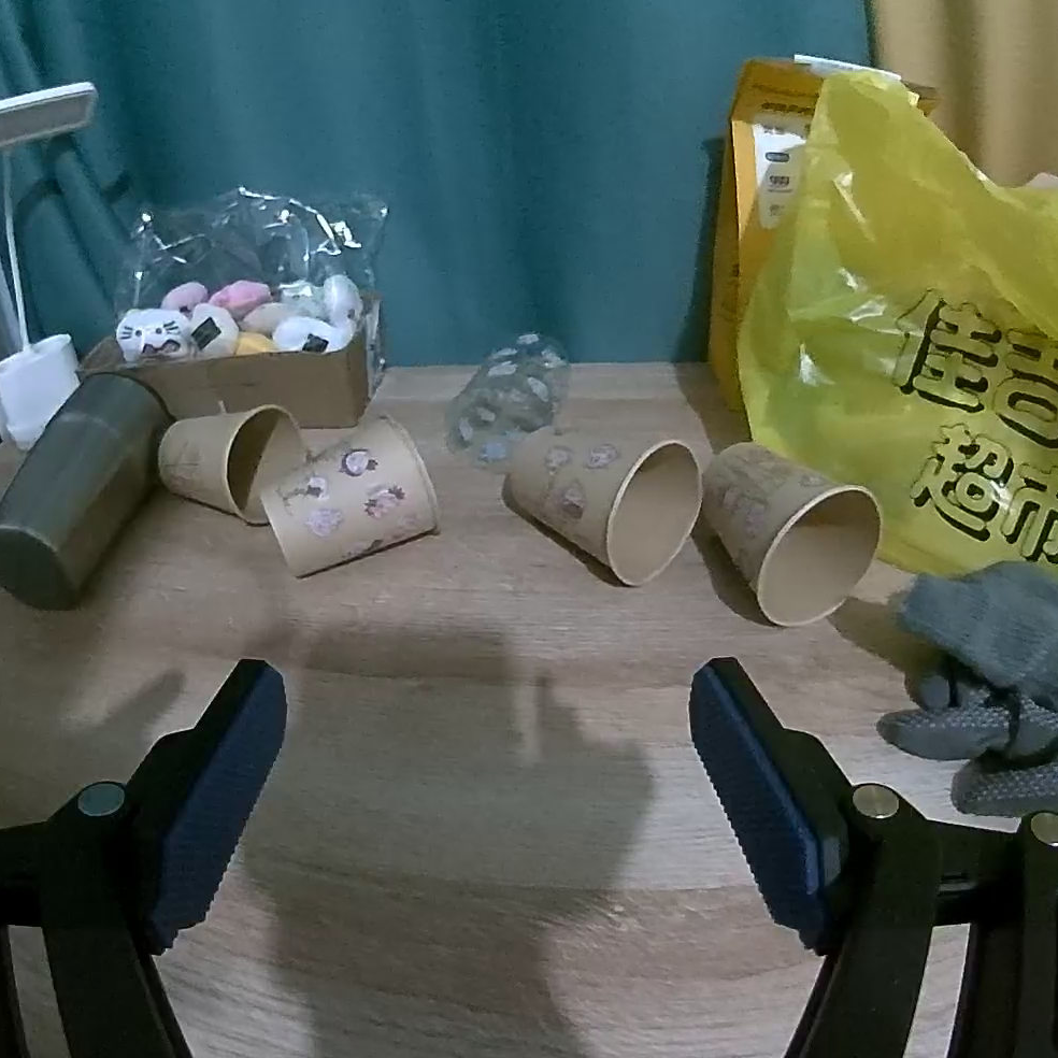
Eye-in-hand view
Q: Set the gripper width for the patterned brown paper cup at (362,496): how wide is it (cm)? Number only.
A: 5.7
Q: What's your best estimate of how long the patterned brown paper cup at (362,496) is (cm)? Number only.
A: 8.3
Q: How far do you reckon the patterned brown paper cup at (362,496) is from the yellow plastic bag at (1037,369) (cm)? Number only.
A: 36.0
